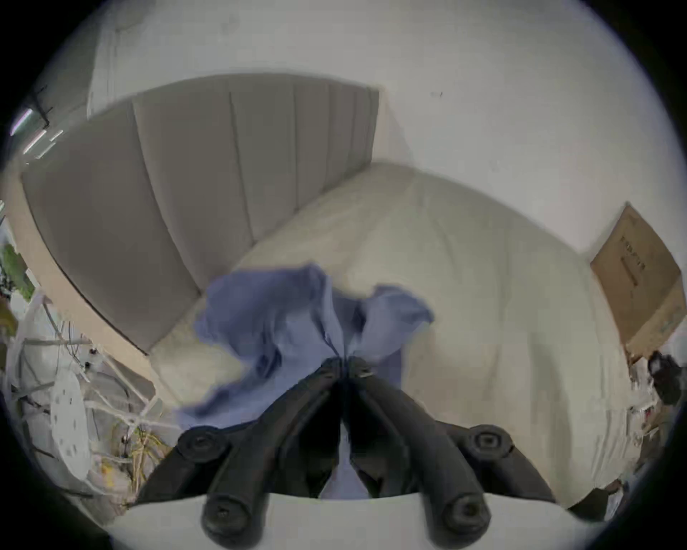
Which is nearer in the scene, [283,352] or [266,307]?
[283,352]

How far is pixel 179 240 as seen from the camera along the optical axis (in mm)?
255

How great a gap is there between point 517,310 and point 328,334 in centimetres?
43.1

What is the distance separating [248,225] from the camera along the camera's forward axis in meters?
0.392

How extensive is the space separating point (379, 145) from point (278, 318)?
99.1 cm

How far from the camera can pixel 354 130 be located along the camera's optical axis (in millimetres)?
605

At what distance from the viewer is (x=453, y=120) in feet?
2.162

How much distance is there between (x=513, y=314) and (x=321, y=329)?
0.417m

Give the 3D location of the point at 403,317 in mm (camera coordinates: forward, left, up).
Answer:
(329, -100, -69)

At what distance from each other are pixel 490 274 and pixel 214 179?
0.628m

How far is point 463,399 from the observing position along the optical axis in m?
0.240

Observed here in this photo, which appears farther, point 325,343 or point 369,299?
point 369,299

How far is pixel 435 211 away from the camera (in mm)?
622

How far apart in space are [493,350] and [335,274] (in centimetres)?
33.8

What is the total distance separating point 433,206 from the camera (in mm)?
646

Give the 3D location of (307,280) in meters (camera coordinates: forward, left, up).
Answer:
(0.362, 0.065, -0.009)

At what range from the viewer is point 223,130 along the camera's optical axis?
0.235 metres

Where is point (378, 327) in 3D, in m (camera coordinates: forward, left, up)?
(0.314, -0.055, -0.082)

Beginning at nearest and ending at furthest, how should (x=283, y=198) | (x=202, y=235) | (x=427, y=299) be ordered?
(x=202, y=235) → (x=427, y=299) → (x=283, y=198)

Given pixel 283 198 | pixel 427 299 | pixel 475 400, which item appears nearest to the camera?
pixel 475 400

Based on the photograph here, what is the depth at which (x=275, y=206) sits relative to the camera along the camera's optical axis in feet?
1.450

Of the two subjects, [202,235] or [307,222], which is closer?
[202,235]

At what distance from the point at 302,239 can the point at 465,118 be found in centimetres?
90.7
